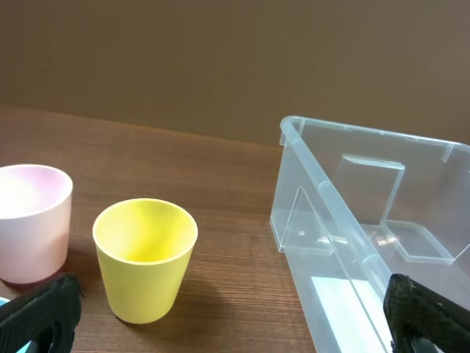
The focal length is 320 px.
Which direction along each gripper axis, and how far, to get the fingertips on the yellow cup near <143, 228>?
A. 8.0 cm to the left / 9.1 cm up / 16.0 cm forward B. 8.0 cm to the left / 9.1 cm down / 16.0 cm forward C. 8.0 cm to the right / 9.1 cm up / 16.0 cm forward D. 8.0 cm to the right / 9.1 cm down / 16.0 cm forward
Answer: B
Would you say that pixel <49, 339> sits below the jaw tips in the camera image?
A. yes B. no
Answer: A
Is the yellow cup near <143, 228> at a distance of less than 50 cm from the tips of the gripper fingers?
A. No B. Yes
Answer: B
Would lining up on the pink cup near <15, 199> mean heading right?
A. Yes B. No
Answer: B
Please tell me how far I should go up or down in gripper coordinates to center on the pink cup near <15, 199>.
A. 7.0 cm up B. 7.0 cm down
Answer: B
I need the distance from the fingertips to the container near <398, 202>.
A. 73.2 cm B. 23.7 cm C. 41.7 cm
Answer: C
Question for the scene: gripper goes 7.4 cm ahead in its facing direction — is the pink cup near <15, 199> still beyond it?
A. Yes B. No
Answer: A
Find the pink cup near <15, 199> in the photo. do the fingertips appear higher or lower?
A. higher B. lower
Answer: B
